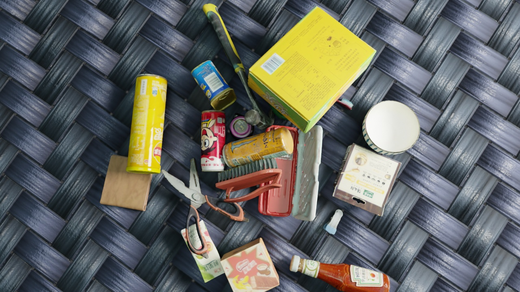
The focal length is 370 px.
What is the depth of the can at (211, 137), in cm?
82.6
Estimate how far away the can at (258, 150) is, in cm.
78.9
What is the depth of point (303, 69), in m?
0.706
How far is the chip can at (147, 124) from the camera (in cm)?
81.8
